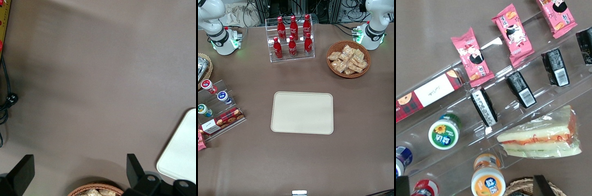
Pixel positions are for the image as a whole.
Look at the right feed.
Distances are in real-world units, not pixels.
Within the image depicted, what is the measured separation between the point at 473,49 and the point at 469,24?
0.316 feet

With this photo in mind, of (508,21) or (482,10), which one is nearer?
(508,21)

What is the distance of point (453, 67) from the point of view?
52.9cm

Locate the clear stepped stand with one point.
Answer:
[528,110]

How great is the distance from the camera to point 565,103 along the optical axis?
552 mm

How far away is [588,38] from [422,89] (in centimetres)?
33.7

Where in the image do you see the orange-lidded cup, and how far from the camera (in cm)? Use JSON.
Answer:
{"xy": [488, 181], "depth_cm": 33.0}

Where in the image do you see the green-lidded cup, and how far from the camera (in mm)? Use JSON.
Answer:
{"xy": [443, 133], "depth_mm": 379}

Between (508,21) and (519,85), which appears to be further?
(508,21)

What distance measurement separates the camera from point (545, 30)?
21.14 inches

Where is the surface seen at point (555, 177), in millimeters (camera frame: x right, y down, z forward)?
(170, 221, 581)

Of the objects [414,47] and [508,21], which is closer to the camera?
[508,21]

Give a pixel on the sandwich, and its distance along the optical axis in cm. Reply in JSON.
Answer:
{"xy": [541, 137], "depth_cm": 33.4}

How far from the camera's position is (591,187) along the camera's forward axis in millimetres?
590

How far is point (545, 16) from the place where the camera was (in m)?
0.485

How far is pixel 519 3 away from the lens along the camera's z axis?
52.7 centimetres

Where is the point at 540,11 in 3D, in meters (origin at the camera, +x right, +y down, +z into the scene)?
(0.112, -0.210, 0.522)

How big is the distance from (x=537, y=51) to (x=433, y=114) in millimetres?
306

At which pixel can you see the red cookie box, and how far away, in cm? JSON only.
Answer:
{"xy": [407, 104], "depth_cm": 42.8}

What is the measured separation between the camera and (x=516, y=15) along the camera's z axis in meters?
0.464

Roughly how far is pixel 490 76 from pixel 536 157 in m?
0.216

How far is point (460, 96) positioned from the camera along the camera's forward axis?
1.732 feet
